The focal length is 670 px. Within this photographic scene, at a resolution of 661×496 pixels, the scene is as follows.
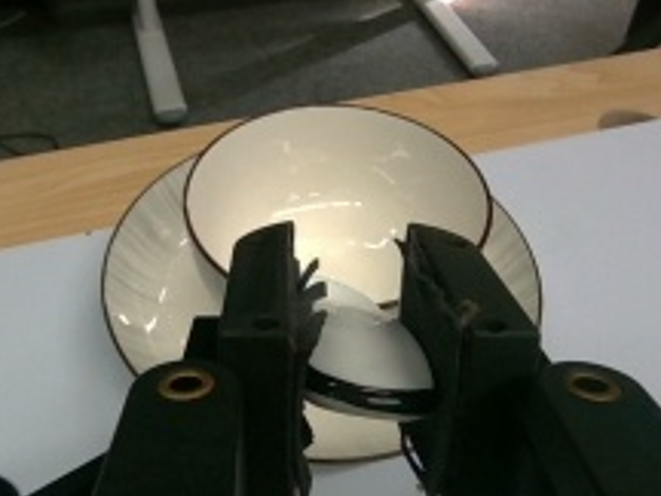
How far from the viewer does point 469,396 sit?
3.19 inches

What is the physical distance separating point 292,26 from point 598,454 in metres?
1.792

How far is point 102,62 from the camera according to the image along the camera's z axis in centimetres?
160.0

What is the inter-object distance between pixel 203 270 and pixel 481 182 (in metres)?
0.110

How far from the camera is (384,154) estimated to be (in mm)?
290

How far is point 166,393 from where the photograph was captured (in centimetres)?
7.0

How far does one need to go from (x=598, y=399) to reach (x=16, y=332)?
0.884ft

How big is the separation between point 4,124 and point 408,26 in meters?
1.040

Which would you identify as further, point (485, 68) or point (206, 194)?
point (485, 68)

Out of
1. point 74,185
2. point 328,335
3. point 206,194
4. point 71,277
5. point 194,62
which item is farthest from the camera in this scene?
point 194,62

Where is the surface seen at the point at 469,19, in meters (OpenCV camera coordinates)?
(0.359, -0.596, 1.773)

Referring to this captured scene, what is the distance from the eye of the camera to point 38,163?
390mm

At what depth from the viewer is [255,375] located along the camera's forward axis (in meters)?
0.078

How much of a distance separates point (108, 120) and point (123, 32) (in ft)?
1.226

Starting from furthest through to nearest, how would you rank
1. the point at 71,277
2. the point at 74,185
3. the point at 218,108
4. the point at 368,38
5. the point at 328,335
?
the point at 368,38
the point at 218,108
the point at 74,185
the point at 71,277
the point at 328,335

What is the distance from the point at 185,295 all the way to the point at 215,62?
1426 mm

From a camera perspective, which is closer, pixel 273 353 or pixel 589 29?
pixel 273 353

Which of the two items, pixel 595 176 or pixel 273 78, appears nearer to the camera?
pixel 595 176

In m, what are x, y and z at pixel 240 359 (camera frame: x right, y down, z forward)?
(-0.011, 0.013, 0.077)

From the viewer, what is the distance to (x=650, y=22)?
1.433 metres

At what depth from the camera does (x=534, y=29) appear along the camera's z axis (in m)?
1.758

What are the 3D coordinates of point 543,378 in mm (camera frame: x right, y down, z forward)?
(24, 15, 76)

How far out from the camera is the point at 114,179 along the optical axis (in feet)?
1.266
